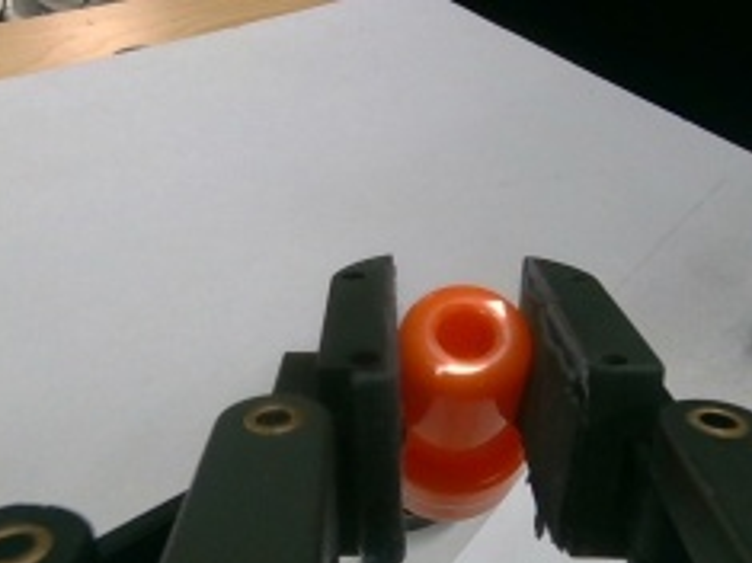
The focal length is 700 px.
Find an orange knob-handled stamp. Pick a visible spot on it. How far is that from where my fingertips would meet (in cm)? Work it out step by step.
Where the fingertips would meet: at (440, 354), depth: about 10.8 cm
Orange knob-handled stamp: at (462, 327), depth: about 10.2 cm
Forward = object depth - fingertip depth = 10.2 - 10.8 = -0.6 cm
Right of the fingertips: about 0.3 cm
Down from the fingertips: about -0.4 cm
Straight-line distance = sqrt(forward^2 + right^2 + down^2) = sqrt((-0.6)^2 + 0.3^2 + (-0.4)^2) = 0.8 cm
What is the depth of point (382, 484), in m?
0.08
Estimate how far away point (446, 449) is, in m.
0.10
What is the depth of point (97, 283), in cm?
26.2
